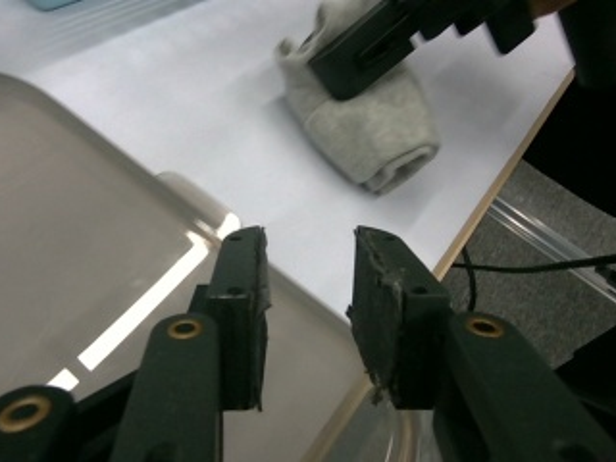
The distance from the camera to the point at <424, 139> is 18.1 cm.
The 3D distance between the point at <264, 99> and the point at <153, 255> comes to 10.5 cm.
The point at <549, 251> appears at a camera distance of 112.0 cm.
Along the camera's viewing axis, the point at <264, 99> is 21.4 cm out.
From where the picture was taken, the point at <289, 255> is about 16.8 cm away.
